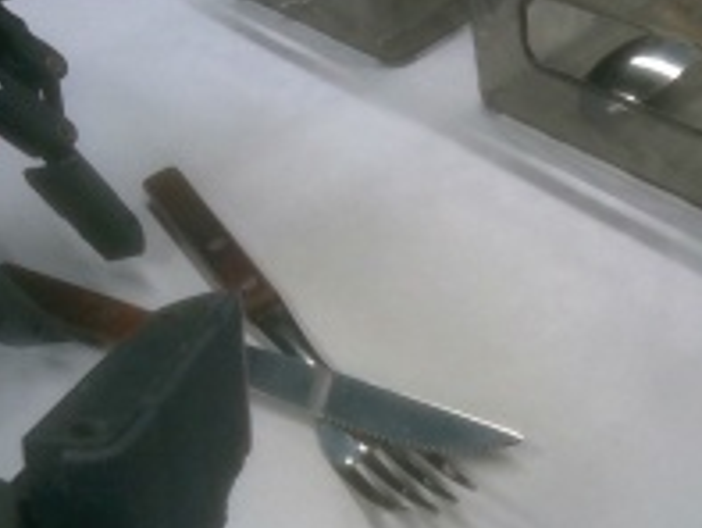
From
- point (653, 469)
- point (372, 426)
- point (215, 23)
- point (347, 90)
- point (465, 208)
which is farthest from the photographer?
point (215, 23)

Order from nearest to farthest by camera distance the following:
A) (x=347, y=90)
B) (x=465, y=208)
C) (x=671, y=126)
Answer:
(x=671, y=126), (x=465, y=208), (x=347, y=90)

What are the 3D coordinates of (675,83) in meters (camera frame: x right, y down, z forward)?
(0.130, -0.072, 0.300)

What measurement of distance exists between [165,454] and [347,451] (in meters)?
0.147

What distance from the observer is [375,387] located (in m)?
0.225

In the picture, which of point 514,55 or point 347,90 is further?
point 347,90

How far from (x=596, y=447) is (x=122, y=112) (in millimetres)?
280

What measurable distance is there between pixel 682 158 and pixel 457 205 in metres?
0.080

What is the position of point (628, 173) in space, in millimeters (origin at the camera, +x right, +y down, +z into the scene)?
(101, -33, 272)

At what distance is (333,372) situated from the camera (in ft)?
0.765

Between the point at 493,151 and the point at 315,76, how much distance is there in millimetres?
110

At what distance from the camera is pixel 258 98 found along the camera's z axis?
370 millimetres

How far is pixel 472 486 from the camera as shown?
0.201m

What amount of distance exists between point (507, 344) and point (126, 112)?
23.7 cm

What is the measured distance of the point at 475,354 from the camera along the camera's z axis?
0.763 ft

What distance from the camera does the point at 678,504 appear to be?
184mm

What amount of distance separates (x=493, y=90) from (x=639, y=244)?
0.097 m

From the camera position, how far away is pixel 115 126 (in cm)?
37.5

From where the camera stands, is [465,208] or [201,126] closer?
[465,208]

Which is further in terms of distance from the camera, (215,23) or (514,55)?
(215,23)

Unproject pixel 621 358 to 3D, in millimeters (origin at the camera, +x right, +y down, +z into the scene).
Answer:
(80, 28, 219)

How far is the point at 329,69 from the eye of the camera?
375 mm

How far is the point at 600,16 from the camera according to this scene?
241 millimetres
